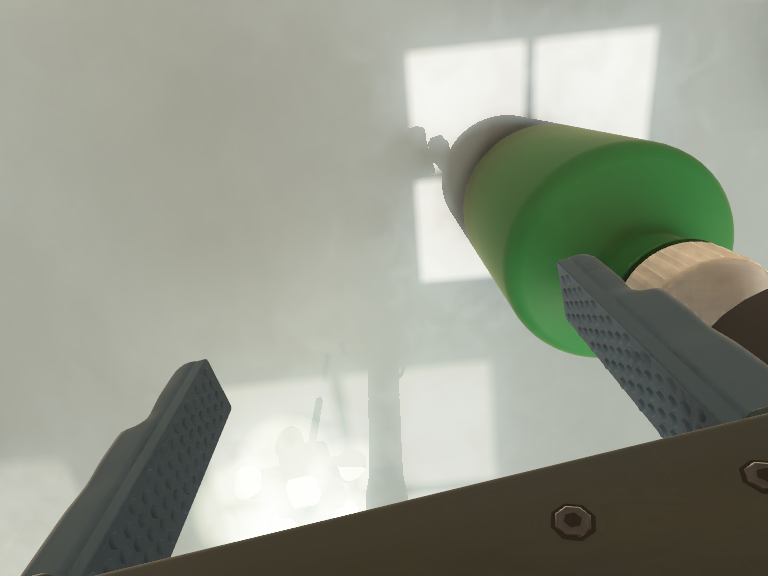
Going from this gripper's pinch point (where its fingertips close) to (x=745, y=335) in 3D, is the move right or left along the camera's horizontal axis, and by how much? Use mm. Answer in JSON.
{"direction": "right", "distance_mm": 75}

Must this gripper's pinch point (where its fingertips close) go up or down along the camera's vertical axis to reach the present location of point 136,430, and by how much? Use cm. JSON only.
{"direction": "down", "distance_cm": 2.0}

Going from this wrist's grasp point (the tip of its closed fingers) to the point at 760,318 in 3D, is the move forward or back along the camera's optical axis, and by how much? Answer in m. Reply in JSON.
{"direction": "back", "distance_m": 0.049}

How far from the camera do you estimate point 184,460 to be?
125mm

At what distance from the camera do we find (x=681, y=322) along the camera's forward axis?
3.95 inches

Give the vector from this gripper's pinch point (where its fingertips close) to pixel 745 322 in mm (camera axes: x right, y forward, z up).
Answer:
(76, -47, 8)

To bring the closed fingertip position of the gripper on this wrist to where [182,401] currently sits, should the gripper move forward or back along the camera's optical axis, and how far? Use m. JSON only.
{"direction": "back", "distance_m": 0.019}

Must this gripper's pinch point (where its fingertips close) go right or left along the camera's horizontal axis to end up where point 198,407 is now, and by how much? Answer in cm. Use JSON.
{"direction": "left", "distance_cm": 5.2}

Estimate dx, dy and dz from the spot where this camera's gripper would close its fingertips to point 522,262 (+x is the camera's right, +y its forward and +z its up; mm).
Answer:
(52, 36, 25)

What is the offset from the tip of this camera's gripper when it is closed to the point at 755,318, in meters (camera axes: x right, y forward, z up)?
(0.078, -0.048, 0.009)

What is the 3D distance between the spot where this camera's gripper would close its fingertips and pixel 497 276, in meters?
0.081

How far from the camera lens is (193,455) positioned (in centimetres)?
12.9

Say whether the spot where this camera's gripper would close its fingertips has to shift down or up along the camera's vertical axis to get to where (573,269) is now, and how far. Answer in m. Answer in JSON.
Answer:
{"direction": "up", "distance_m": 0.021}

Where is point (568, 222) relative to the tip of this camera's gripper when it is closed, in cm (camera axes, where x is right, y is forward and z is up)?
(6.6, 2.5, 3.9)

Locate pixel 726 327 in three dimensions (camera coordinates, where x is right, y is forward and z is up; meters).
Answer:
(0.075, 0.108, -0.009)

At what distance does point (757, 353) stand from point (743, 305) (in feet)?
0.046

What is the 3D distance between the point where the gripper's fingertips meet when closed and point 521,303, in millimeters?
70

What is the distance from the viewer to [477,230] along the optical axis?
245 millimetres
